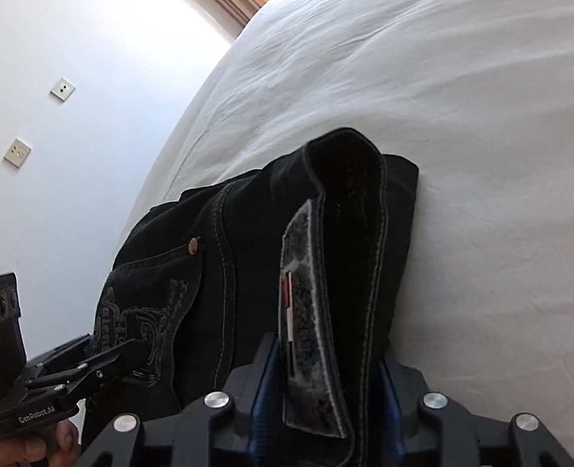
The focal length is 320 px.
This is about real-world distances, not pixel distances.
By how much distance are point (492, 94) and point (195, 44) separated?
182.1 centimetres

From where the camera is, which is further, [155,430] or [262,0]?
[262,0]

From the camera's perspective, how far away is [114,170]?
1.131 metres

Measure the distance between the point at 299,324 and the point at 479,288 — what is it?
7.7 cm

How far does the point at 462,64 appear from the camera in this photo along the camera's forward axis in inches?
7.33

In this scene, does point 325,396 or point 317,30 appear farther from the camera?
point 317,30

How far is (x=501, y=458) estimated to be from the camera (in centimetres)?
5.2

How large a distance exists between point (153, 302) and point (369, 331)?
164 millimetres

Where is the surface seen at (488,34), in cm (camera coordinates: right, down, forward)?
(16.0, -17.3, 18.5)

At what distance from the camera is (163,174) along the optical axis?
47.8cm

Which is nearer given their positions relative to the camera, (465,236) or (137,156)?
(465,236)

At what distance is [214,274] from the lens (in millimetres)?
187

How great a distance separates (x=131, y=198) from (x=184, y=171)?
0.927 metres

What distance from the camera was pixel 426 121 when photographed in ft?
0.591

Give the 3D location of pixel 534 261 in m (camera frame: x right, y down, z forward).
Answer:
(0.102, 0.010, 0.101)

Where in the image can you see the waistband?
(351, 294)

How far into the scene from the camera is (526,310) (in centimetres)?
9.5

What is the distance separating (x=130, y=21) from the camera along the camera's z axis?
3.888 ft
